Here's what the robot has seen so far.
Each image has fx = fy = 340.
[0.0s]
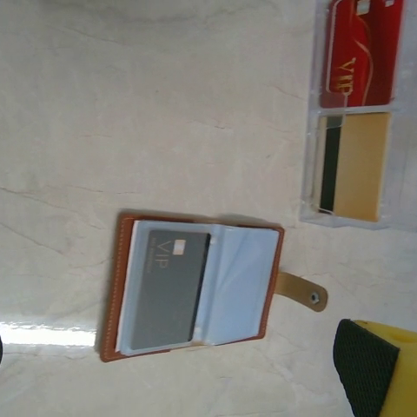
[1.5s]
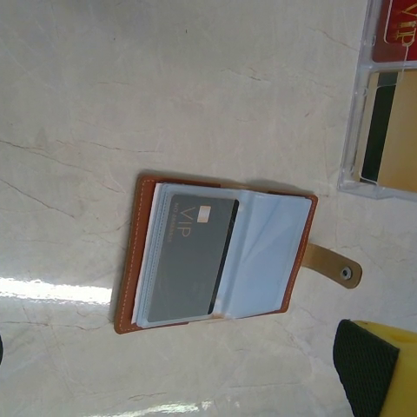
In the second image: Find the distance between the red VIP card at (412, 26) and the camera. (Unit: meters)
0.235
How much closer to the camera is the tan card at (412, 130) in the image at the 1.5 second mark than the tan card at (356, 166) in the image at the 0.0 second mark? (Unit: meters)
0.039
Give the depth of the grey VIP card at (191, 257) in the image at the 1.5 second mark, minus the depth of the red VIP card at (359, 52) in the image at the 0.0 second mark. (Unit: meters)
-0.049
